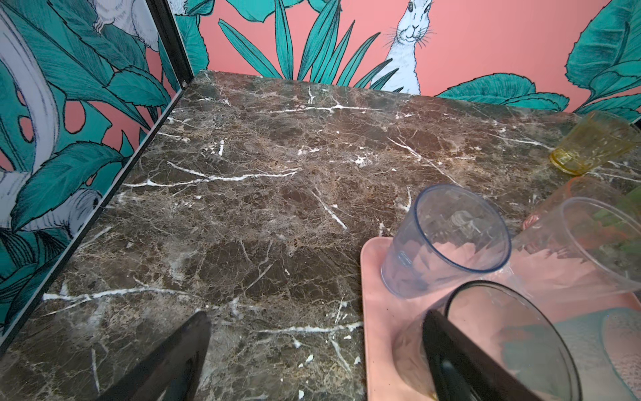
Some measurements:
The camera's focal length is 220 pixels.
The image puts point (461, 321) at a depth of 8.1 inches.
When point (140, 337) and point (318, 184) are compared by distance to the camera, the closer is point (140, 337).
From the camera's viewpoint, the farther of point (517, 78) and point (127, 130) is point (517, 78).
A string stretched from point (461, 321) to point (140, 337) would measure 13.3 inches.
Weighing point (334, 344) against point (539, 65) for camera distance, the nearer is point (334, 344).
